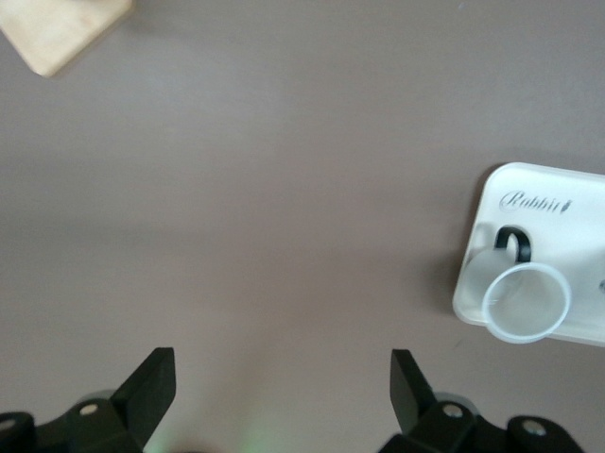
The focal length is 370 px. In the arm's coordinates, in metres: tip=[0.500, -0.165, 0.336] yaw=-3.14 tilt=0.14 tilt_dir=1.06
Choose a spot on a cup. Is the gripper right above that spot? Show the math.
Cup: at (524, 296)
Going straight down, the gripper lands at: (315, 222)
Error right in the image ~ 0.281 m
Error up in the image ~ -0.101 m
Image right, in the arm's axes = (cos(yaw), sin(yaw)) = (cos(-3.14), sin(-3.14)) = (-1.000, -0.002)
Image up, in the arm's axes = (-sin(yaw), cos(yaw)) = (0.002, -1.000)
Move = error right * image right + error up * image up = 0.281 * (-1.000, -0.002) + (-0.101) * (0.002, -1.000) = (-0.281, 0.100) m
New position = tip + move = (0.500, -0.165) + (-0.281, 0.100) = (0.219, -0.065) m
Length of the move = sqrt((-0.281)**2 + 0.100**2) = 0.298 m
Lined up (within 0.02 m)? 0.298 >= 0.02, so no
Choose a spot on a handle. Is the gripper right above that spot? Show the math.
Handle: at (524, 247)
Going straight down, the gripper lands at: (315, 222)
Error right in the image ~ 0.242 m
Error up in the image ~ -0.016 m
Image right, in the arm's axes = (cos(yaw), sin(yaw)) = (cos(-3.14), sin(-3.14)) = (-1.000, -0.002)
Image up, in the arm's axes = (-sin(yaw), cos(yaw)) = (0.002, -1.000)
Move = error right * image right + error up * image up = 0.242 * (-1.000, -0.002) + (-0.016) * (0.002, -1.000) = (-0.242, 0.016) m
New position = tip + move = (0.500, -0.165) + (-0.242, 0.016) = (0.258, -0.149) m
Length of the move = sqrt((-0.242)**2 + 0.016**2) = 0.243 m
Lined up (within 0.02 m)? 0.243 >= 0.02, so no
